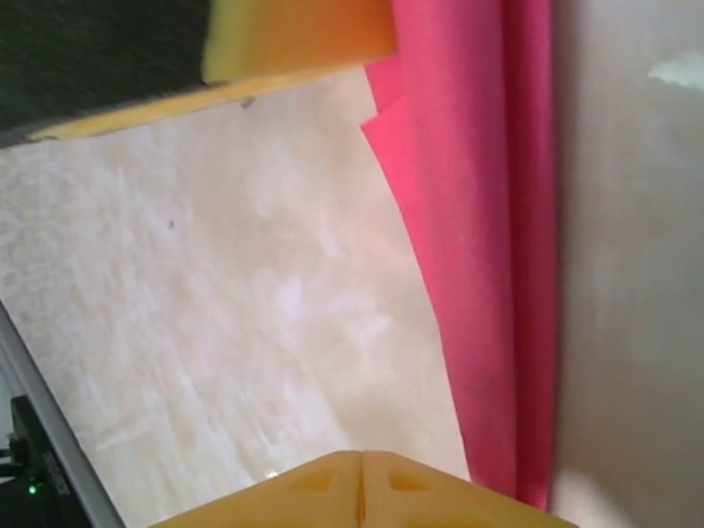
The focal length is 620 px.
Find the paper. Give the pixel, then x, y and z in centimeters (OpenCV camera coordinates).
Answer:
(486, 180), at (1.9, -1.2, 8.7)

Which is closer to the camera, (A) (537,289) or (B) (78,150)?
(A) (537,289)

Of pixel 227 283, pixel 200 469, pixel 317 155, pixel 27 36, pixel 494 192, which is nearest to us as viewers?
pixel 27 36

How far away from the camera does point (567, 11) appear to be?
83 mm

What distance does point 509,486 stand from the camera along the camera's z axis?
9.9 centimetres

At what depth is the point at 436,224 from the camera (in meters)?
0.092

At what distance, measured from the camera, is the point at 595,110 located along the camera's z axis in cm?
8.3

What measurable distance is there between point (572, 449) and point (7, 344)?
503 millimetres

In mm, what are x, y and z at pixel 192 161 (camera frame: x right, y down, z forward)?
(-47, -30, 181)

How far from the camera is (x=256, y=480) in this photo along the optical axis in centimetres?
18.2

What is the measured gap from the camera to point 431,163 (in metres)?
0.089

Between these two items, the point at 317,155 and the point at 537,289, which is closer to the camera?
the point at 537,289

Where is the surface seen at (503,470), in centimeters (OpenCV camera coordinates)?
(2.4, 3.3, 9.9)

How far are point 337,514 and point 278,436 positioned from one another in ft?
0.327

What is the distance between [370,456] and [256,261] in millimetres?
84

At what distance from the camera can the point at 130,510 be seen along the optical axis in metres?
0.290

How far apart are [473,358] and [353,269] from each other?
0.041m

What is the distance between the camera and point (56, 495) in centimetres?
36.9
